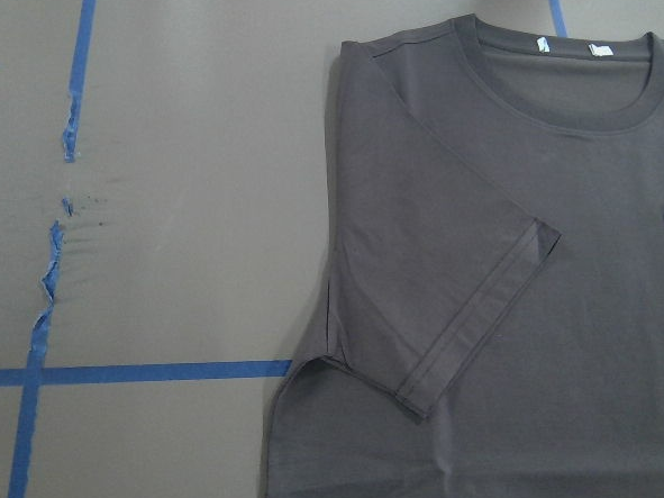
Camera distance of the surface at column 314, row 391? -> 32.2 centimeters, roughly.
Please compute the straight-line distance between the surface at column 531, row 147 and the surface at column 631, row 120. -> Roughly 10.0 centimeters.
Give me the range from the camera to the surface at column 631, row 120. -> The surface at column 631, row 120 sits about 43.7 centimeters away.
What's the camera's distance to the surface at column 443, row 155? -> It's roughly 40.0 centimeters from the lens.
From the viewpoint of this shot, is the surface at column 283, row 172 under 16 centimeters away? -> No.
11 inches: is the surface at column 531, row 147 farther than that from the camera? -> Yes.
